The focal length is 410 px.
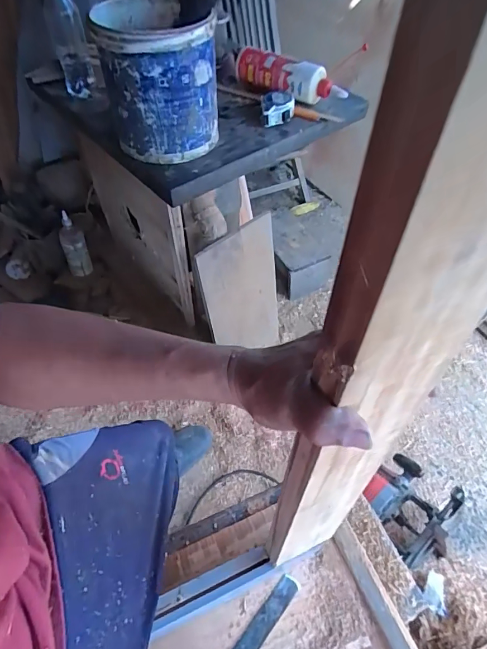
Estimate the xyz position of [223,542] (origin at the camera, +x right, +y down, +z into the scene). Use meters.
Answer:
(-0.032, 0.346, 0.645)

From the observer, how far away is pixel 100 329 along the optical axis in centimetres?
33.7

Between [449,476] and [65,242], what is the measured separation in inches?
61.18

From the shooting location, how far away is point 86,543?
1.645 feet

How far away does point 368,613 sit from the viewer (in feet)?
1.933

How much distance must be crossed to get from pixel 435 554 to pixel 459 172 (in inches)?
49.08

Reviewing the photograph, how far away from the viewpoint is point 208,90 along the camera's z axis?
616 mm

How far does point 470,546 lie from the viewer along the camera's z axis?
3.604 feet

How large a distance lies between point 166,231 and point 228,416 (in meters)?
0.611

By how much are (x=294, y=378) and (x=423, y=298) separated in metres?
0.097

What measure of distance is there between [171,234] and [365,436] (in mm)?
944

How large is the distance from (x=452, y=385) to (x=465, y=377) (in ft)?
0.179

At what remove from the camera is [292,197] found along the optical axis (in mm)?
2068

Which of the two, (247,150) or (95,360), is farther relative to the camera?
(247,150)

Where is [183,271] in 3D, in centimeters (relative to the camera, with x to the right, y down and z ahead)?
(-17.2, -15.3, 116.0)

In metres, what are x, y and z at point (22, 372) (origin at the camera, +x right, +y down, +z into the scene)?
(-0.175, 0.038, 0.321)

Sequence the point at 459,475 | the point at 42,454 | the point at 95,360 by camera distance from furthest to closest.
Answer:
1. the point at 459,475
2. the point at 42,454
3. the point at 95,360

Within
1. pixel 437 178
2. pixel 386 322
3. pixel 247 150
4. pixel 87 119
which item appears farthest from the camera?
pixel 87 119

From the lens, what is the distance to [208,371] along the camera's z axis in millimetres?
297

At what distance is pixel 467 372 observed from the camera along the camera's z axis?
141.9cm

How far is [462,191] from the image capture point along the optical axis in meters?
0.138

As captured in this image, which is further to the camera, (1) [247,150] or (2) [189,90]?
(1) [247,150]
